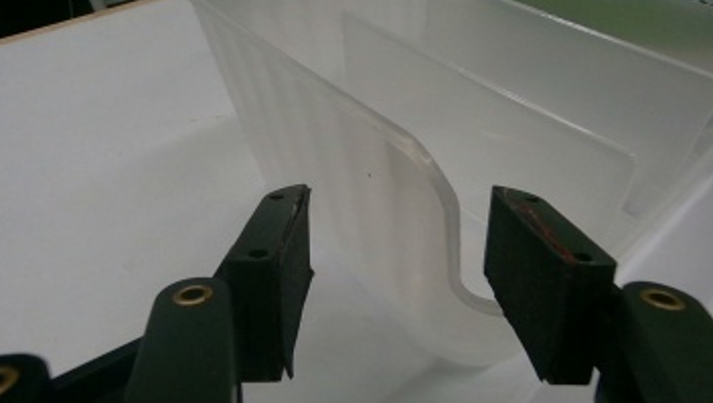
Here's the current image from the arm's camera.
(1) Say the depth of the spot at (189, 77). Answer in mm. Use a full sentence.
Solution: The distance between the lens and the spot at (189, 77) is 267mm.
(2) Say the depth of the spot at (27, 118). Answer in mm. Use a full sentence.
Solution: The distance between the lens and the spot at (27, 118) is 244mm.
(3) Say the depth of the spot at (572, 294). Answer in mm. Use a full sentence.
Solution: The distance between the lens and the spot at (572, 294) is 69mm.
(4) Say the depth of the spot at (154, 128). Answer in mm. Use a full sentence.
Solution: The distance between the lens and the spot at (154, 128) is 233mm.
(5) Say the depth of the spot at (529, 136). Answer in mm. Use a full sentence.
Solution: The distance between the lens and the spot at (529, 136) is 121mm.
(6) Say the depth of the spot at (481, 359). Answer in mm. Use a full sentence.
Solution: The distance between the lens and the spot at (481, 359) is 137mm.
